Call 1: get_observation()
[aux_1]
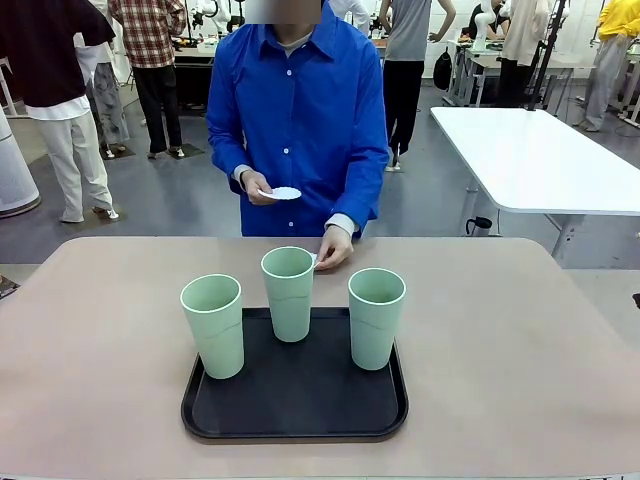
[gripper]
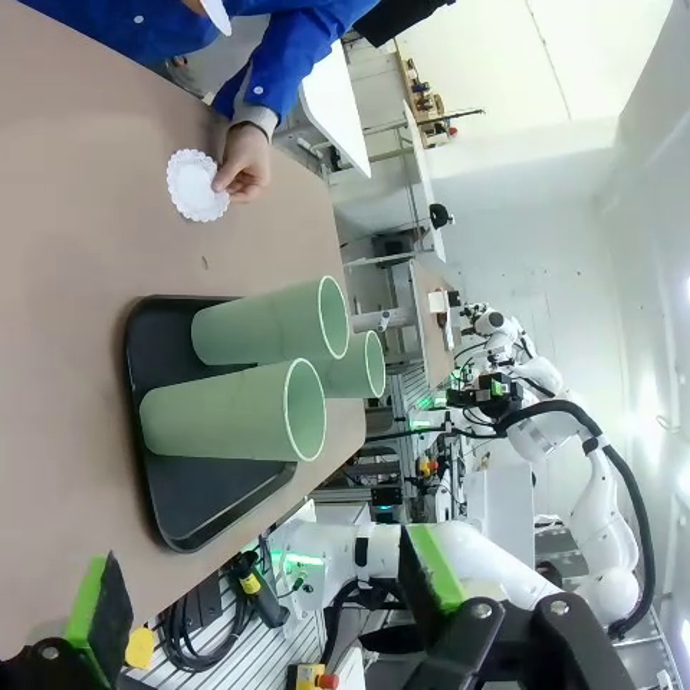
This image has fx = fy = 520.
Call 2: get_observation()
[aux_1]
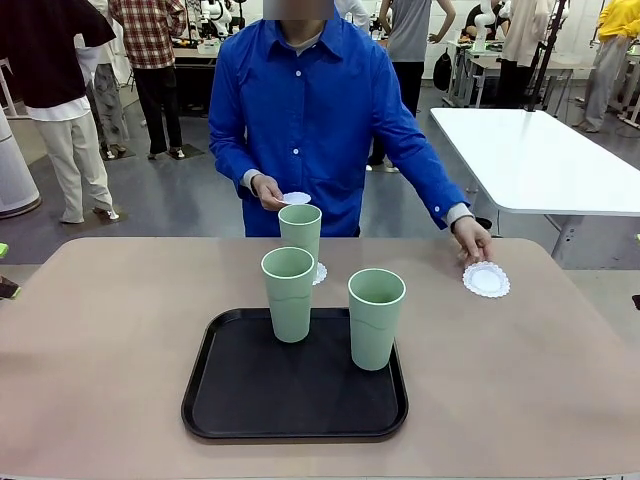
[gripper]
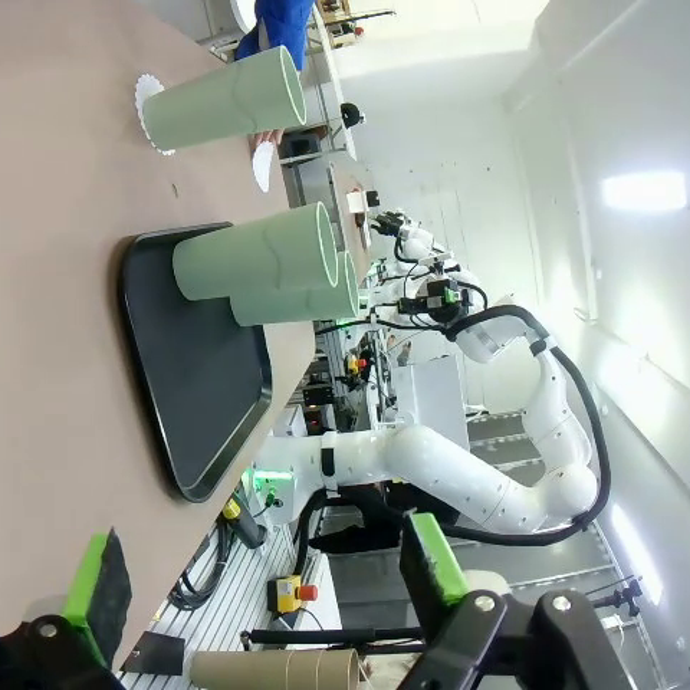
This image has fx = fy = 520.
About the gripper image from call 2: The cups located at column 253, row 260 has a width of 6.6cm.
